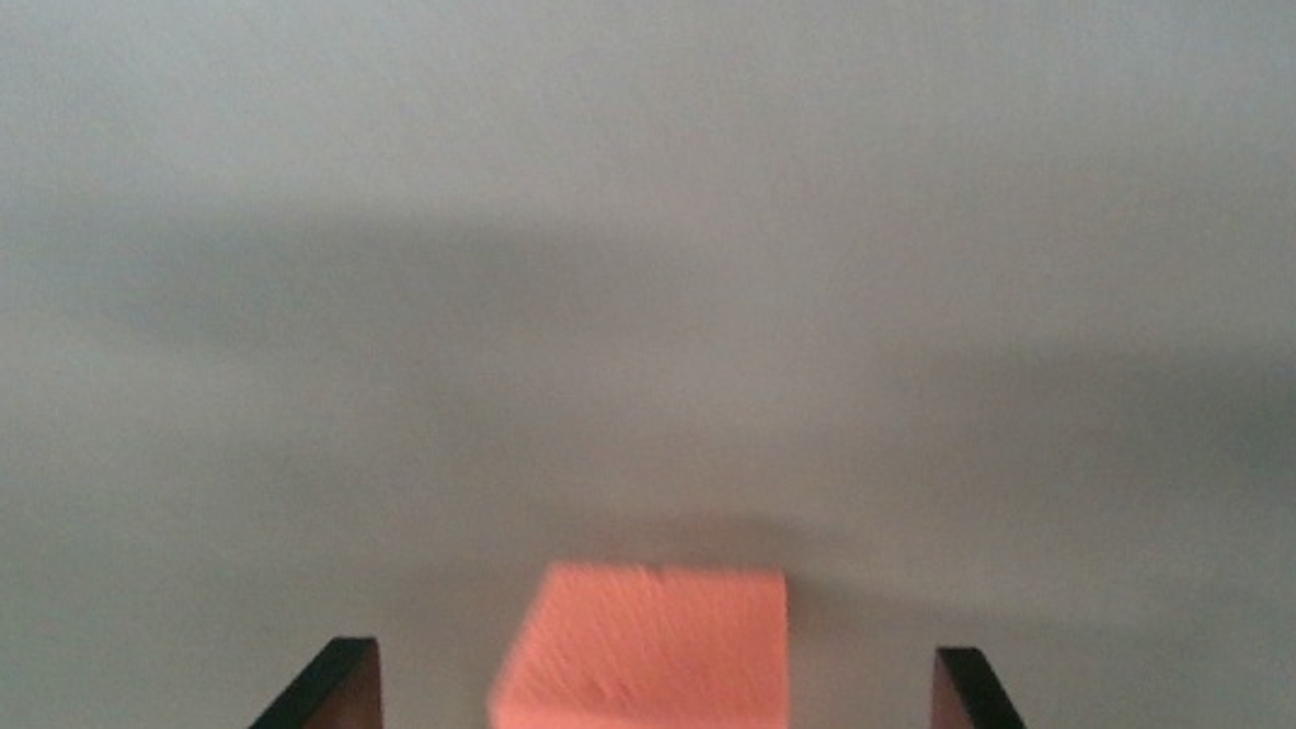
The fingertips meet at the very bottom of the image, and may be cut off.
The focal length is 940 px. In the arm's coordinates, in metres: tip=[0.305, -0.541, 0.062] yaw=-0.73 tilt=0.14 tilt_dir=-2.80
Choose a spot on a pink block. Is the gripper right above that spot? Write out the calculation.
Pink block: pixel (643, 691)
Spot straight below the gripper: (694, 530)
Offset right in the image ≈ -0.007 m
Offset up in the image ≈ -0.017 m
Image right, in the arm's axes = (cos(yaw), sin(yaw)) = (cos(-0.73), sin(-0.73)) = (0.745, -0.667)
Image up, in the arm's axes = (-sin(yaw), cos(yaw)) = (0.667, 0.745)
Move = offset right · image right + offset up · image up = -0.007 · (0.745, -0.667) + (-0.017) · (0.667, 0.745) = (-0.017, -0.008) m
New position = tip + move = (0.305, -0.541) + (-0.017, -0.008) = (0.288, -0.549) m
Distance to move = √((-0.017)² + (-0.008)²) = 0.019 m
Lined up (within 0.02 m)? 0.019 < 0.02, so yes
